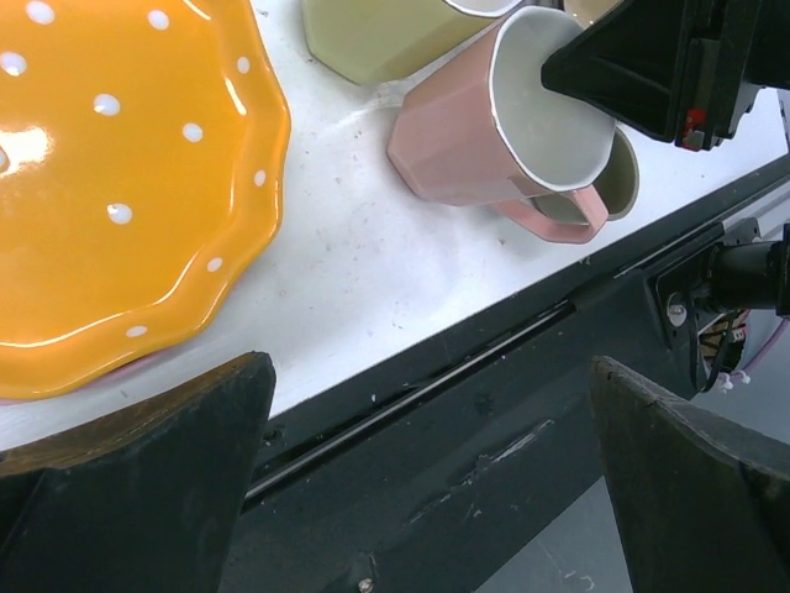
- From the orange dotted plate at (110, 120), is the gripper toward the right or left edge of the image?
- right
- As seen from the wrist camera, should the pale yellow mug at (375, 40) be pushed left or right so that it lines up with the gripper?
- right
- Compared to the pale yellow mug at (375, 40), which way vertically is the pink mug at (499, 142) in the image, down or up?
- down
- Is the gripper currently left of the pink mug at (499, 142)?
- yes
- So if the arm pushes the gripper 230 mm forward, do the fingertips end up past the orange dotted plate at (110, 120) or not?
- yes
- Would the fingertips overshoot the level of the pale yellow mug at (375, 40) were the gripper moved 200 mm forward along its axis?
- yes
